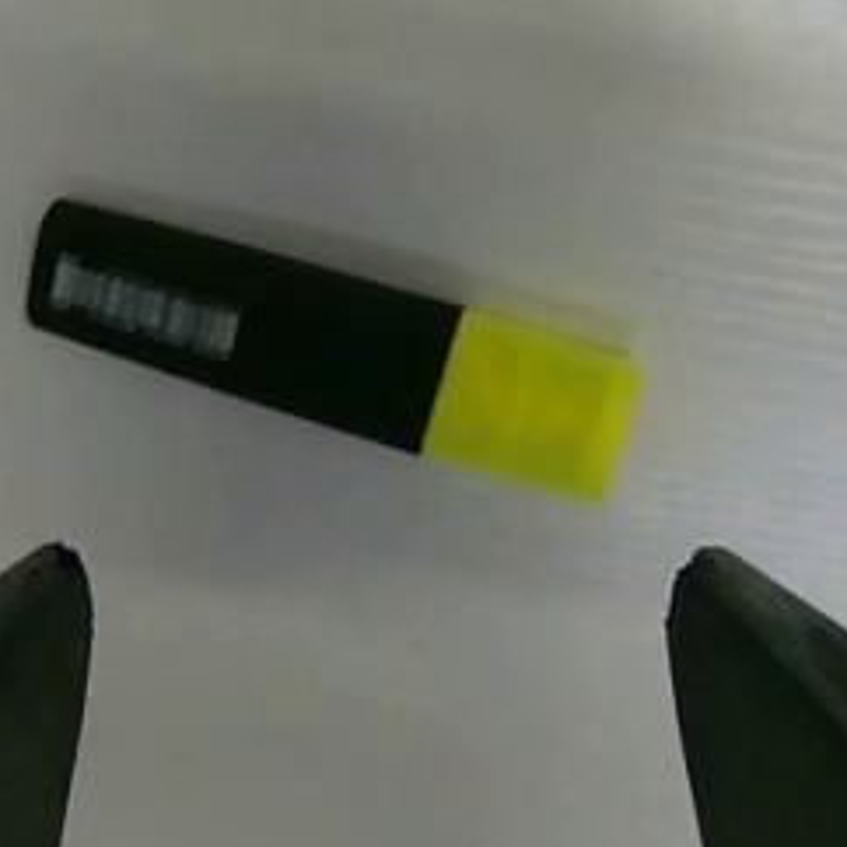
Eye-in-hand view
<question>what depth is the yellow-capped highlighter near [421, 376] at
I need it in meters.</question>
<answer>0.23 meters.</answer>
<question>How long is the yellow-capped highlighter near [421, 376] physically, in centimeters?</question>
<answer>10 centimeters.</answer>
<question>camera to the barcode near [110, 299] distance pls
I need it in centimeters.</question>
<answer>23 centimeters.</answer>
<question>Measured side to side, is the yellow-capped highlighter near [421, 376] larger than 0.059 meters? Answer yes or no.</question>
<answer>No.</answer>
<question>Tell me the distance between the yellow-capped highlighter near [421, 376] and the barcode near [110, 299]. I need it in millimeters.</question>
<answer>54 millimeters.</answer>
